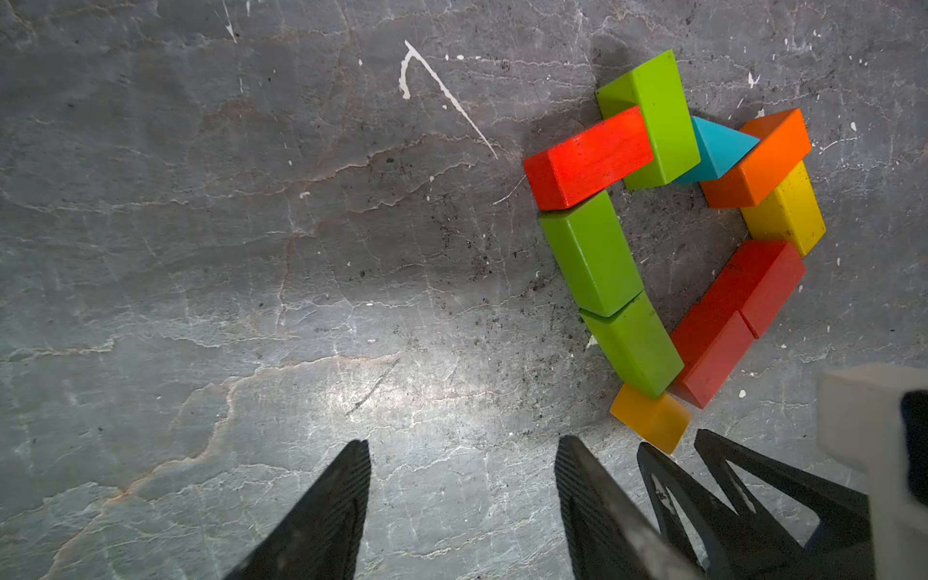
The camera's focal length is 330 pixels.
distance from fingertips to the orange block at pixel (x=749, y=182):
0.230 m
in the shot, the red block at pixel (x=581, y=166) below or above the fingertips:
above
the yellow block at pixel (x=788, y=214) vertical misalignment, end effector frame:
0.027 m up
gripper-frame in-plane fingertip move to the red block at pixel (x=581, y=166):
0.060 m right, 0.062 m up
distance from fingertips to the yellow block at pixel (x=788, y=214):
0.264 m
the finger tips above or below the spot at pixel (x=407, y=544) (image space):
above
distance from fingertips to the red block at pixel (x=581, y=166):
0.138 m
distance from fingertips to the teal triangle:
0.218 m
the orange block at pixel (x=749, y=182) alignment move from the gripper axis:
0.176 m right, 0.048 m up
